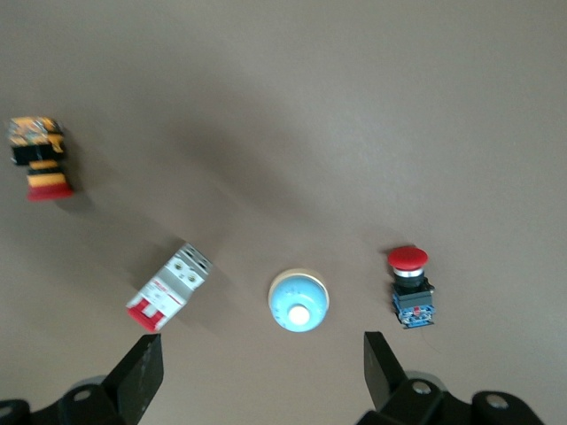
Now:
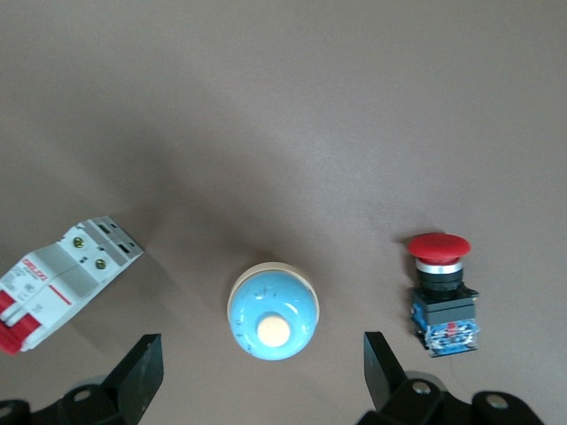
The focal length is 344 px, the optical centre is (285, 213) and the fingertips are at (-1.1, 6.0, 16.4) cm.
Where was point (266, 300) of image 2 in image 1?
[293, 296]
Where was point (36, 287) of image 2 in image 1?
[161, 295]
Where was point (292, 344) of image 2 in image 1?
[312, 322]
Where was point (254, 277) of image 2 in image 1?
[285, 280]
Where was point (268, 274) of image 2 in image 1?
[294, 278]
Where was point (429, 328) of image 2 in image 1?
[401, 311]
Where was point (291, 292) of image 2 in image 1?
[310, 290]
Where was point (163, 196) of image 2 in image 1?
[222, 228]
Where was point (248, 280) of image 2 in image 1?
[281, 282]
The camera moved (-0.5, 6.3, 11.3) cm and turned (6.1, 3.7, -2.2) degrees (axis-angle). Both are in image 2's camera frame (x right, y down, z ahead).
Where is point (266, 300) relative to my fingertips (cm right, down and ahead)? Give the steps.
Match in image 1: (293, 296)
Lens distortion: small
Without the rotation = (293, 296) rotated by (-6.1, -3.7, 2.2) degrees = (267, 336)
Disparity in y = 336 − 300 = 36 px
Pixels from centre = 336 − 213 = 123 px
Depth = (focal length × move down − pixels from centre × move ahead) / disparity = (344 × 6.3 − 123 × 11.3) / 36 = (2167.2 − 1389.9) / 36 = 777.3 / 36 = 21.6 cm
Right of the camera = (x − centre x) × depth / focal length = (266 − 285) × 21.6 / 344 = -1.2 cm
Down from the camera = (y − centre y) × depth / focal length = (300 − 213) × 21.6 / 344 = 5.5 cm
From the fingertips = (right, down, depth) − fingertips = (-1.2, 5.5, 21.6) − (-1.1, 6.0, 16.4) = (-0.1, -0.5, 5.2) cm
Is that point where the fingertips would close? no
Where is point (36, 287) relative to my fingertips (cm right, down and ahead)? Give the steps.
Match in image 1: (161, 295)
Lens distortion: small
Without the rotation = (161, 295) rotated by (-6.1, -3.7, 2.2) degrees = (127, 332)
Disparity in x = 127 − 36 = 91 px
Pixels from centre = 127 − 285 = -158 px
Depth = (focal length × move right − pixels from centre × move ahead) / disparity = (344 × (-0.5) − (-158) × 11.3) / 91 = (-172 − (-1785.4)) / 91 = 1613.4 / 91 = 17.7 cm
Right of the camera = (x − centre x) × depth / focal length = (36 − 285) × 17.7 / 344 = -12.8 cm
Down from the camera = (y − centre y) × depth / focal length = (287 − 213) × 17.7 / 344 = 3.8 cm
From the fingertips = (right, down, depth) − fingertips = (-12.8, 3.8, 17.7) − (-1.1, 6.0, 16.4) = (-11.7, -2.2, 1.3) cm
Is that point where the fingertips would close? no
